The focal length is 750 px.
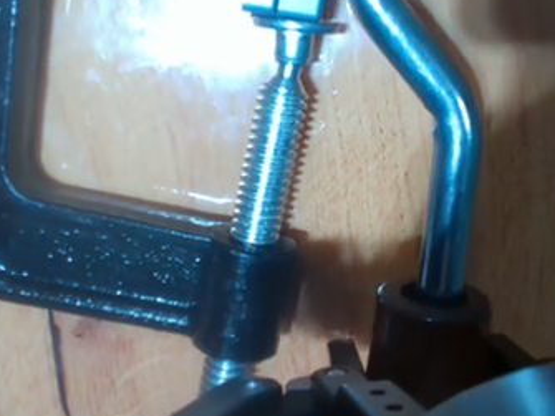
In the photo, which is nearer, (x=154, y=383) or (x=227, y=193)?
(x=227, y=193)

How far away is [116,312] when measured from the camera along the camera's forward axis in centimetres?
24.1

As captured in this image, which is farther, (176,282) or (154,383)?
(154,383)

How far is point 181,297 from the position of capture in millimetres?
238

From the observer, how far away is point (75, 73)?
23.8 cm

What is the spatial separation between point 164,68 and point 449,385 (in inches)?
5.08

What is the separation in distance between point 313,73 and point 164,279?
8.0 centimetres

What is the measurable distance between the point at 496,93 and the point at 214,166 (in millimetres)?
92

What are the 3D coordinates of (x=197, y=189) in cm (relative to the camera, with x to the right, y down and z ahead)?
(-2.6, -0.6, 24.6)

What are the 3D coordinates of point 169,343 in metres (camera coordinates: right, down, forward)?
(-0.037, 0.047, 0.262)

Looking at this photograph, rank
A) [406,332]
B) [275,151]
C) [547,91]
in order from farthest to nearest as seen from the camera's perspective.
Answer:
[547,91] → [275,151] → [406,332]

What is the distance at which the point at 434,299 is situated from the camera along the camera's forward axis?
18.9 cm

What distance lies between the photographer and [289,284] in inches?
9.23

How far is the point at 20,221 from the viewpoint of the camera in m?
0.237

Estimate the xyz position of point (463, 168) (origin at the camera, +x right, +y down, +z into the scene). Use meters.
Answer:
(0.047, -0.010, 0.188)

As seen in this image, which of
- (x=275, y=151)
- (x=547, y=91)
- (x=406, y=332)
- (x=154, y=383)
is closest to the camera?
(x=406, y=332)

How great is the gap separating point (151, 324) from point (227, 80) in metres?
0.081

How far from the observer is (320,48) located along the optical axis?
0.230 m

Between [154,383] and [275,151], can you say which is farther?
[154,383]

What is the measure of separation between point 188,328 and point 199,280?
0.016m

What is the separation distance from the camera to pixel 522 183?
23.7 cm

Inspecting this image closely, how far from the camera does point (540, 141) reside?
0.766 feet

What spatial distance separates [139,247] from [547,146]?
0.432ft
